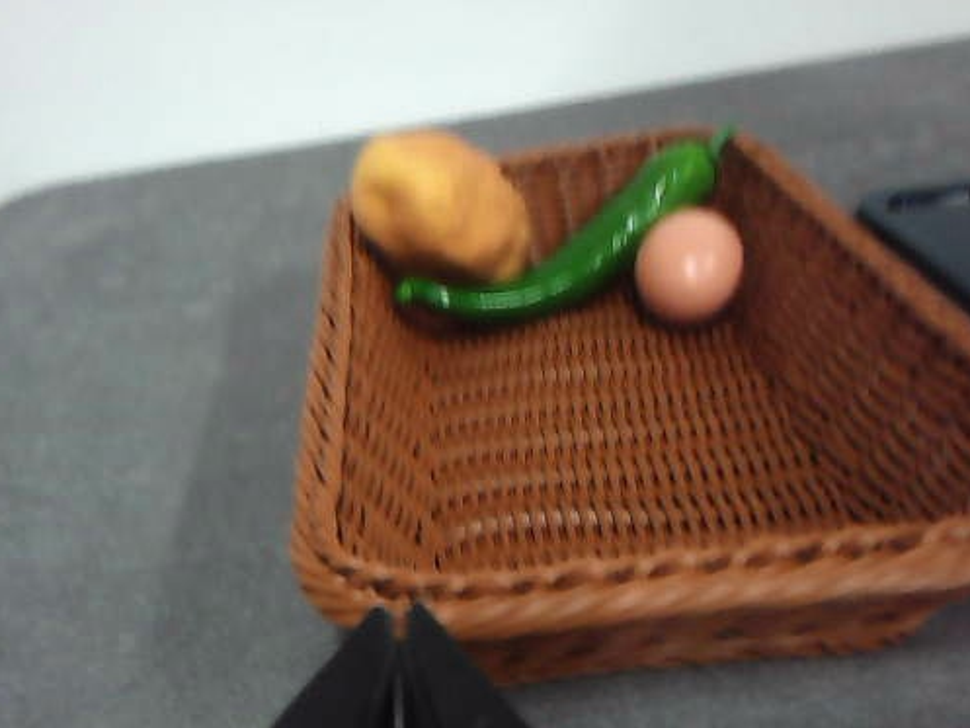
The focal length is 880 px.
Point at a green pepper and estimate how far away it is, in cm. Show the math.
Position in the image: (580, 250)
Edge pixels: (446, 314), (716, 178)
Apparent size = sqrt((716 - 446)**2 + (314 - 178)**2) = 302 px
Real size ~ 13.6 cm
Depth = focal length * real size / apparent size = 880 * 13.6 / 302 = 39.6 cm
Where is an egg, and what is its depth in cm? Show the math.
Position in the image: (687, 264)
Edge pixels: (689, 207), (689, 323)
Apparent size = 323 - 207 = 116 px
Real size ~ 5.0 cm
Depth = focal length * real size / apparent size = 880 * 5.0 / 116 = 37.9 cm
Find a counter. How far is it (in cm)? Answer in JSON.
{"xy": [55, 537], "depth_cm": 33.6}
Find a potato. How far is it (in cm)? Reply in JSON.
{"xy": [442, 205], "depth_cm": 35.4}
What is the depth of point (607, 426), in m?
0.330
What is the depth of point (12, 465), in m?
0.380
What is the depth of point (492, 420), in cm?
34.3
